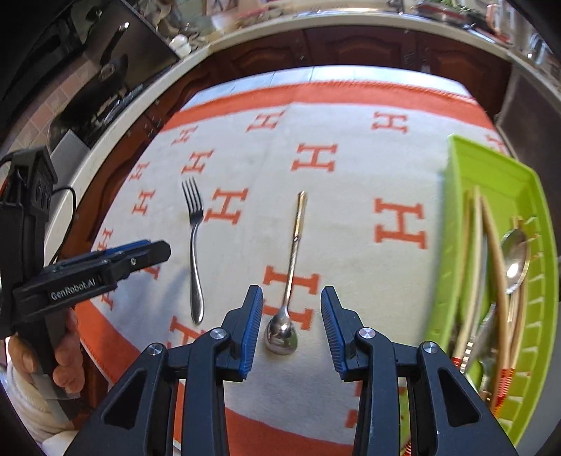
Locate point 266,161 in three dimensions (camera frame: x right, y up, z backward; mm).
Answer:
(-28, 92, -236)

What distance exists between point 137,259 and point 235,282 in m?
0.086

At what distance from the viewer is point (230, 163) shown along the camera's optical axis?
25.3cm

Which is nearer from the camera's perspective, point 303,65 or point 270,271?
point 270,271

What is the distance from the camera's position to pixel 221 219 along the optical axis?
0.216 meters

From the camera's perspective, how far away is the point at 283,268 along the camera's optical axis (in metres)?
0.176

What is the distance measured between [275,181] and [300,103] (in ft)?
0.531

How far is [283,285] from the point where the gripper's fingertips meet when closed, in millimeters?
41

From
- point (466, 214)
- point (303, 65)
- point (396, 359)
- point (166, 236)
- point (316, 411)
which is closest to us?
point (396, 359)

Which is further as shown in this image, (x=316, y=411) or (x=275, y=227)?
(x=275, y=227)

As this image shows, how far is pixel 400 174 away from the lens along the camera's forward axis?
18.6 centimetres

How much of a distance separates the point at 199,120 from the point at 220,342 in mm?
414

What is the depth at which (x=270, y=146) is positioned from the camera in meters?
0.248

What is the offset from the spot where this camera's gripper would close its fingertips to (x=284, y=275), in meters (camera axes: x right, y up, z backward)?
(-0.006, 0.009, -0.044)

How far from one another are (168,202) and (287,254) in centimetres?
19.1

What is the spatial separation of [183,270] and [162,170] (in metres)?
0.206

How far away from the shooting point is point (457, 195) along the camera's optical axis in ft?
0.379

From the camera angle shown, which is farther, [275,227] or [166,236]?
[166,236]

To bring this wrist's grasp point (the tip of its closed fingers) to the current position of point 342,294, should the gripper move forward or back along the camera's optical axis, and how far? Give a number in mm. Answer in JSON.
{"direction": "forward", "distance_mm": 26}

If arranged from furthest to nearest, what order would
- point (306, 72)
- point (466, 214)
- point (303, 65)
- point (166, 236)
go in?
point (303, 65)
point (306, 72)
point (166, 236)
point (466, 214)

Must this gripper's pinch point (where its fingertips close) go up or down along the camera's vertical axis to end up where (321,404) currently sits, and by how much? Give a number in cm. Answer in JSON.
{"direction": "down", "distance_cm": 8.2}

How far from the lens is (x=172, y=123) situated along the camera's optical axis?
0.391 m

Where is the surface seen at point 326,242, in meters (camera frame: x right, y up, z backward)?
(0.030, -0.001, -0.176)

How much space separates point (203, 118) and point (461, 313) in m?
0.475

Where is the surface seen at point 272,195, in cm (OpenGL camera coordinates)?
(-1.8, 4.6, -21.1)

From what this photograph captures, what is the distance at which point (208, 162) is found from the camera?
26.8 cm

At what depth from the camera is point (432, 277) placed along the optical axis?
140 mm
